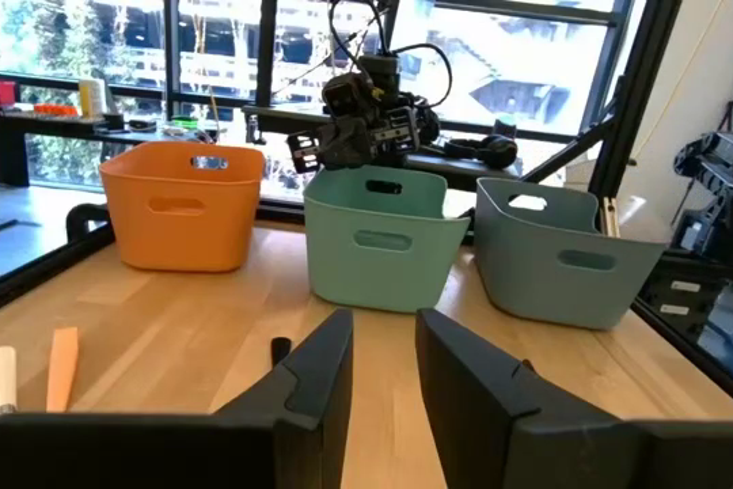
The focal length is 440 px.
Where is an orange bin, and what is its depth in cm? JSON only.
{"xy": [182, 185], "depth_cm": 49.8}
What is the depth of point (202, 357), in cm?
39.7
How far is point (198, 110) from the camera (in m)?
3.063
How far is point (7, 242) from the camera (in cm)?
260.1
